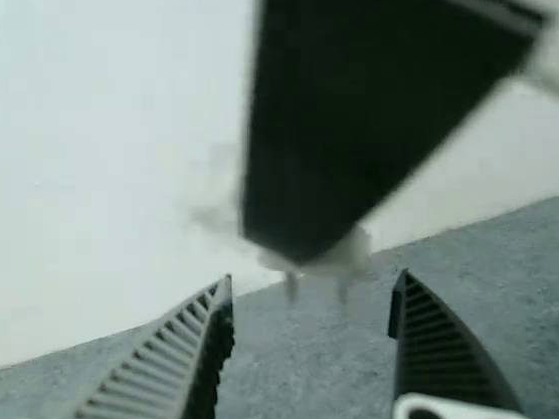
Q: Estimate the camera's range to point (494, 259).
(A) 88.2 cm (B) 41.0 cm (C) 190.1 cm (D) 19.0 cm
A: (B) 41.0 cm
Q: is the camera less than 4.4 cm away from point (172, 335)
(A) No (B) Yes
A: (A) No
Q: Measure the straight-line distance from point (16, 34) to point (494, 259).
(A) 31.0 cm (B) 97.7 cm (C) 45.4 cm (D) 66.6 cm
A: (C) 45.4 cm
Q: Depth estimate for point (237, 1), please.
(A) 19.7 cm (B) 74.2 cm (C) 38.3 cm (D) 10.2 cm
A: (C) 38.3 cm
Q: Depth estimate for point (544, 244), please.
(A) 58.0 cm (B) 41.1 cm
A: (B) 41.1 cm
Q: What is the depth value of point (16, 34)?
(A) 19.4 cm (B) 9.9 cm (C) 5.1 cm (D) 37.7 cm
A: (D) 37.7 cm
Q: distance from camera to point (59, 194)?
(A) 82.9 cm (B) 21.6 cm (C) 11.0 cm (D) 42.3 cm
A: (D) 42.3 cm
